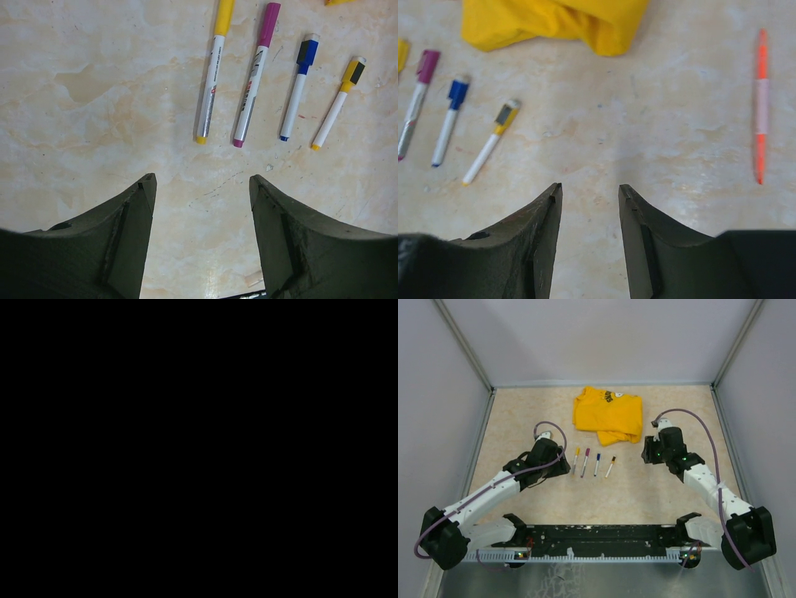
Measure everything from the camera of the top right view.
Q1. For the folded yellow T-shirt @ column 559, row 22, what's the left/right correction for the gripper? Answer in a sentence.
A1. The arm's lateral step to align the jaws with the folded yellow T-shirt @ column 559, row 22 is 2.9 centimetres to the left.

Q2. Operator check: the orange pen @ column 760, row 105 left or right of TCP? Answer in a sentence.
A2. Relative to the end effector, the orange pen @ column 760, row 105 falls on the right.

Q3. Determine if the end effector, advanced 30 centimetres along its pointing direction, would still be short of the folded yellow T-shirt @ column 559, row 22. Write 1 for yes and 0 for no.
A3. 0

